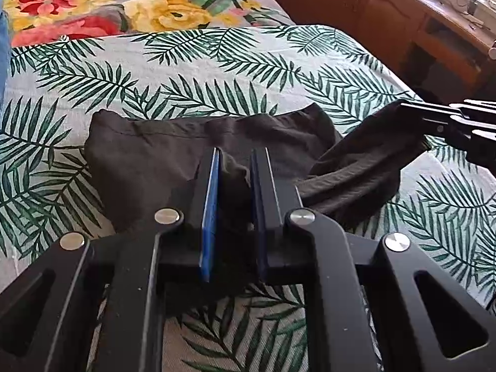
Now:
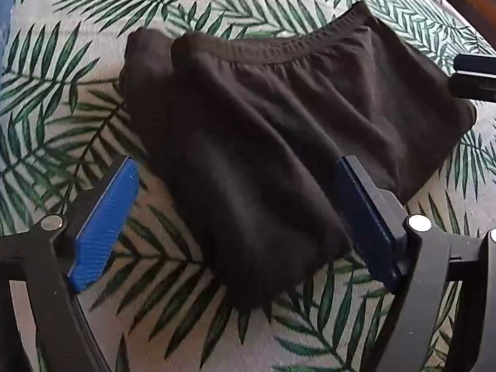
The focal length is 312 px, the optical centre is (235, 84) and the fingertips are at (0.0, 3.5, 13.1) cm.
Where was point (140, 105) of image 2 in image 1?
[98, 168]
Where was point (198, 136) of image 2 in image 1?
[141, 191]
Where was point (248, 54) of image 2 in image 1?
[182, 130]
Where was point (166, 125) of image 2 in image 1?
[114, 183]
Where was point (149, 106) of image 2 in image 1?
[104, 168]
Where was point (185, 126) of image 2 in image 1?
[132, 183]
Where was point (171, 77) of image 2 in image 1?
[123, 147]
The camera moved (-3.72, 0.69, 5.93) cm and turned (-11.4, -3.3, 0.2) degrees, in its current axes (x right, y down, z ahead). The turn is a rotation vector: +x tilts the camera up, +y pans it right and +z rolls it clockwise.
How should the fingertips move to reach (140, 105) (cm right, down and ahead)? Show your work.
Match in image 1: (98, 168)
Lens distortion: too large to triangulate
Estimated depth ≈ 15.6 cm
Right of the camera ≈ -4.9 cm
Down from the camera ≈ 1.1 cm
From the fingertips = (right, down, depth) − fingertips = (-4.9, 1.1, 15.6) − (0.0, 3.5, 13.1) = (-4.9, -2.4, 2.5) cm
Between the fingers? no
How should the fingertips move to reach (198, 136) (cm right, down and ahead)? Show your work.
Match in image 1: (141, 191)
Lens distortion: too large to triangulate
Estimated depth ≈ 13.6 cm
Right of the camera = (x − centre x) × depth / focal length = (198 − 235) × 13.6 / 312 = -1.6 cm
Down from the camera = (y − centre y) × depth / focal length = (136 − 84) × 13.6 / 312 = 2.3 cm
From the fingertips = (right, down, depth) − fingertips = (-1.6, 2.3, 13.6) − (0.0, 3.5, 13.1) = (-1.6, -1.2, 0.5) cm
Between the fingers? maybe
